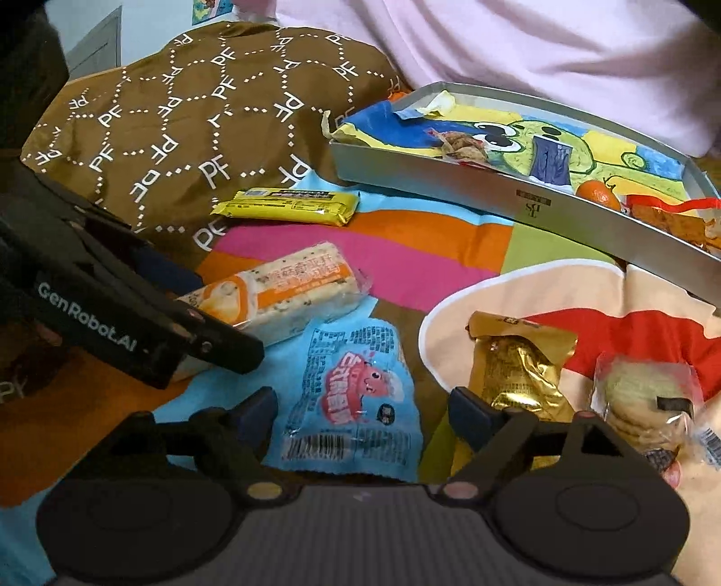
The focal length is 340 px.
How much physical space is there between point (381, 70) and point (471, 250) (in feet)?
0.920

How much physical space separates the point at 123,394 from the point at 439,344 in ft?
0.580

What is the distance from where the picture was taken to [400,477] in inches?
4.65

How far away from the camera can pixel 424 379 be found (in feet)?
0.546

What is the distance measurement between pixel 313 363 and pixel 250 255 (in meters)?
0.101

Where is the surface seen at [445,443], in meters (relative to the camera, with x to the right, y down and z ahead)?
(0.036, 0.057, 0.136)

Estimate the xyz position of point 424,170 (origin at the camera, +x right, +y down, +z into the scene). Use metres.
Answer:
(0.042, -0.099, 0.214)

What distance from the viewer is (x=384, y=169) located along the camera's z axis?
23.5 centimetres

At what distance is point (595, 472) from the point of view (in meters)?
0.052

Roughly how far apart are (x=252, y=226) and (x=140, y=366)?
0.599ft

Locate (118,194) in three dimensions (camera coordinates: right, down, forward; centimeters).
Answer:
(-23.5, -11.4, 24.2)

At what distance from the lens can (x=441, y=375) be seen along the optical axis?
0.167m

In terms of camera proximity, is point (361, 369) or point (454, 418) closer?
point (454, 418)

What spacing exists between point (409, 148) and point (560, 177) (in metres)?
0.144

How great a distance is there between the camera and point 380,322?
18.1 centimetres

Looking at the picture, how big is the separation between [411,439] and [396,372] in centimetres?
3.6

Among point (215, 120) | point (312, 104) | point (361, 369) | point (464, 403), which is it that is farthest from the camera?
point (312, 104)

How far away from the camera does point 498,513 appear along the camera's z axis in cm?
4.7

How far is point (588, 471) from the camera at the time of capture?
0.174ft

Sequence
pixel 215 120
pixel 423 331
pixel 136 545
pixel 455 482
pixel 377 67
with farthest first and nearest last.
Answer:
pixel 377 67 → pixel 215 120 → pixel 423 331 → pixel 455 482 → pixel 136 545

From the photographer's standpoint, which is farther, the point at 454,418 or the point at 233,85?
the point at 233,85

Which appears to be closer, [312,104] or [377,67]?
[312,104]

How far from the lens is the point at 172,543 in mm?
36
